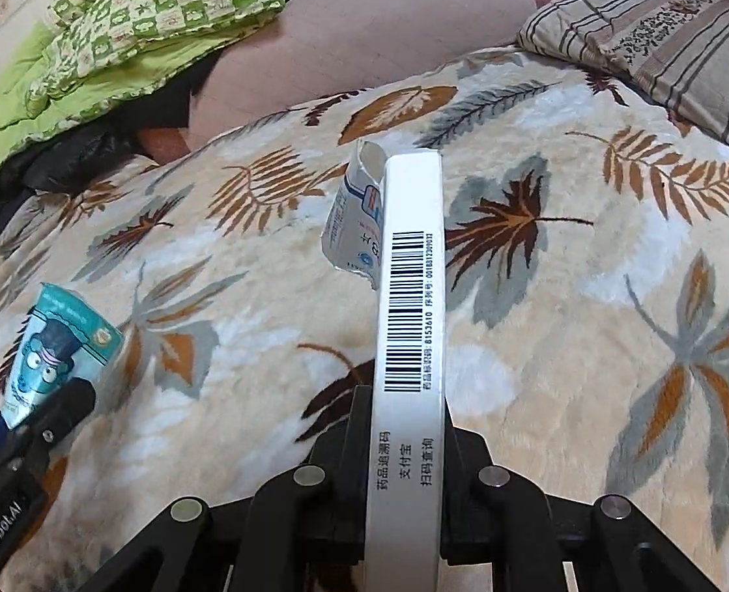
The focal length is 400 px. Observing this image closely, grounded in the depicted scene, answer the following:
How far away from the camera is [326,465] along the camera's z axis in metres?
0.080

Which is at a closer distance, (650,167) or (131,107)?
(650,167)

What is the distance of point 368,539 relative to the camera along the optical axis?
0.211ft

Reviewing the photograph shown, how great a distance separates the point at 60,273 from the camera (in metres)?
0.385

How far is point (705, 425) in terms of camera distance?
0.126 meters

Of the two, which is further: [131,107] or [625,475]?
[131,107]

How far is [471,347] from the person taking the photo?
200 millimetres

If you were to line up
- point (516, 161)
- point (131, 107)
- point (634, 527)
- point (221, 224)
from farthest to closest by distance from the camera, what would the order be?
1. point (131, 107)
2. point (221, 224)
3. point (516, 161)
4. point (634, 527)

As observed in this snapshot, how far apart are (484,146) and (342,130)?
169 mm

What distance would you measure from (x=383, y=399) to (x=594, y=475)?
122 millimetres

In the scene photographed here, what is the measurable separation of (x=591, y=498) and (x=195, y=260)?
32.0 centimetres

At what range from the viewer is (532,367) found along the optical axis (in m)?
0.180

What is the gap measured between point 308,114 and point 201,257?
10.80 inches

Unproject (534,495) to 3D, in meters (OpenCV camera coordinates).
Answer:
(0.032, 0.038, 0.064)

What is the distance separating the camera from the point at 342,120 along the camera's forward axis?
439mm

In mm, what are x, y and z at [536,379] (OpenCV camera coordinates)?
(81, 40, 175)

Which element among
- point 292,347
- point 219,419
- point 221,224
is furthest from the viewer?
point 221,224

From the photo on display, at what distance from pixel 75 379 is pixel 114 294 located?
19.6 centimetres

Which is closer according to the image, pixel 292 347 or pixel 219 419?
pixel 219 419

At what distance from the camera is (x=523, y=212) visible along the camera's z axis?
25.9cm

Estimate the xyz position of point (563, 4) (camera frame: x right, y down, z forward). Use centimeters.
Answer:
(29.3, -44.9, 43.3)

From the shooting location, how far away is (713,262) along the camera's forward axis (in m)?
0.179

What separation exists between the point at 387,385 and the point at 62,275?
0.480m
